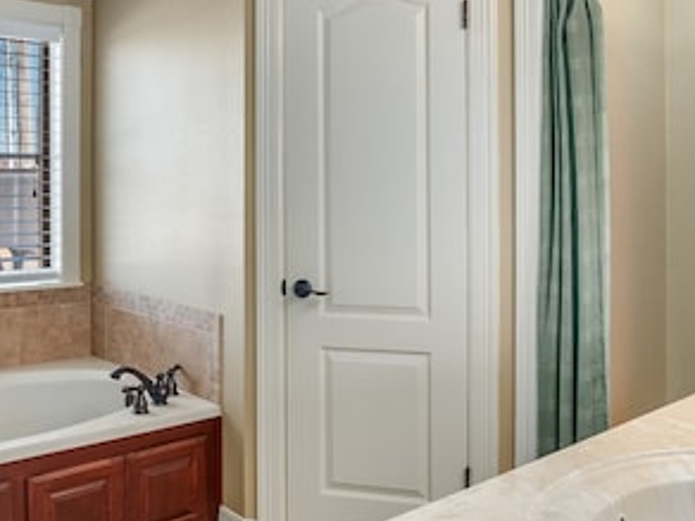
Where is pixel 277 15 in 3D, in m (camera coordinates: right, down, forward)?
(-0.25, -0.87, 2.56)

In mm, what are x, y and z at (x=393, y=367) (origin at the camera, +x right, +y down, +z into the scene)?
(153, 359, 2593)

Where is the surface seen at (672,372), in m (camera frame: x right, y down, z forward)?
(1.32, 0.45, 3.19)

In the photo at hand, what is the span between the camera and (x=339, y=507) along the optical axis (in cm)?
267

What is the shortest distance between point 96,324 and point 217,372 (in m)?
1.13

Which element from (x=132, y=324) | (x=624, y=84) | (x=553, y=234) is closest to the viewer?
(x=553, y=234)

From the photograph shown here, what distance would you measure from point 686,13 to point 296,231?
1.84 m

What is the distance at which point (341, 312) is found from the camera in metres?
2.62

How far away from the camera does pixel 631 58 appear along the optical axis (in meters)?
2.90

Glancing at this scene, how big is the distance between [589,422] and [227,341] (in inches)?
49.9

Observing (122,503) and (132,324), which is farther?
(132,324)

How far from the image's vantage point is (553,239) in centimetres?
236

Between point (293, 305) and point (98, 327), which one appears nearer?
point (293, 305)

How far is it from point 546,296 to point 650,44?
1.32 metres

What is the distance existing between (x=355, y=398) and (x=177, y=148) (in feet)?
4.07

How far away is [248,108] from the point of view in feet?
8.55

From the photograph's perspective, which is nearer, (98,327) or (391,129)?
(391,129)

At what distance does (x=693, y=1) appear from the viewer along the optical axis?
300cm

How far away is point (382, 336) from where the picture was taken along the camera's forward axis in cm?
258

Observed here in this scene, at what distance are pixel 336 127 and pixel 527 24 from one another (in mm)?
701

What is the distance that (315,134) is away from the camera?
8.45 feet

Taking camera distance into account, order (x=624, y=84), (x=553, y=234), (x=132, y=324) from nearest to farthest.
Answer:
(x=553, y=234) → (x=624, y=84) → (x=132, y=324)

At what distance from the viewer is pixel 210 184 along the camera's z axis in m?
2.81
